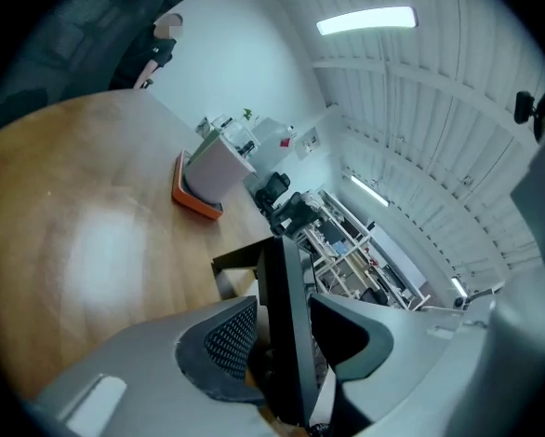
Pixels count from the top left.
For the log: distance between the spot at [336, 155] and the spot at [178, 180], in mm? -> 3605 mm.
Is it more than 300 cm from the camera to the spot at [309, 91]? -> No.
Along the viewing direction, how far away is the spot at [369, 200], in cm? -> 328.3 cm.
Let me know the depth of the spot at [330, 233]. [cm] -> 282.2 cm.
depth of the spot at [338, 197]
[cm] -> 405.7 cm.
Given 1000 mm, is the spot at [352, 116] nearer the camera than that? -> No.
